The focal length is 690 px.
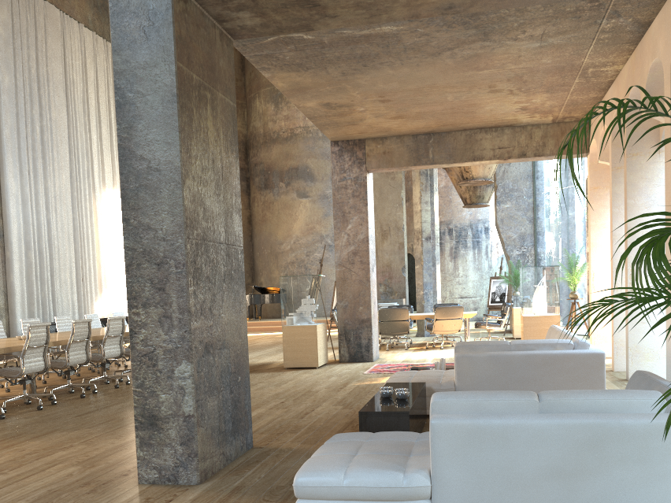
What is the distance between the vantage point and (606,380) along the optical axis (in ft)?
28.0

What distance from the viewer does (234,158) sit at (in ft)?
18.3

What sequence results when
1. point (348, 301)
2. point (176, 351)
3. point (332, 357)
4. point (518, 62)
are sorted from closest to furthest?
point (176, 351), point (518, 62), point (348, 301), point (332, 357)

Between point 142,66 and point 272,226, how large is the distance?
72.6 feet

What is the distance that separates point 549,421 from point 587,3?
16.4ft

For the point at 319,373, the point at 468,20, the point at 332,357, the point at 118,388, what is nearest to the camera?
the point at 468,20

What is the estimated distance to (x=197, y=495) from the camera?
13.8 ft

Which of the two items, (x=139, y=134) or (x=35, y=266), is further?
(x=35, y=266)

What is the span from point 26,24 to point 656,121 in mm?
14550

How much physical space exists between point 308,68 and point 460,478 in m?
6.15

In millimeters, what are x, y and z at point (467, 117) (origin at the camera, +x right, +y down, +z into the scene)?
(2036, -2039, 11004)

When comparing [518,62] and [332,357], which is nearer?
[518,62]

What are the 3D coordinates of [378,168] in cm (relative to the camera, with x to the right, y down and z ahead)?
(74, -139, 1212)

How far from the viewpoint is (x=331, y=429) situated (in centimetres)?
615

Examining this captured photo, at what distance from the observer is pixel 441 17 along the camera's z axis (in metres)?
7.03

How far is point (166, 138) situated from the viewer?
15.1ft

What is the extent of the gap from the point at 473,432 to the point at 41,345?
6643 mm

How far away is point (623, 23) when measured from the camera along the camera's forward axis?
24.1 ft

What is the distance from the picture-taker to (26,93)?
16.9 m

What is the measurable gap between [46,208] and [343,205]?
8.74 m

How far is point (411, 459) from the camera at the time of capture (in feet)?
11.4

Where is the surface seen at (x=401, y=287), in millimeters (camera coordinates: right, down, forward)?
(1797, 996, 18905)

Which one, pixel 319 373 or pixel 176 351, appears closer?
pixel 176 351
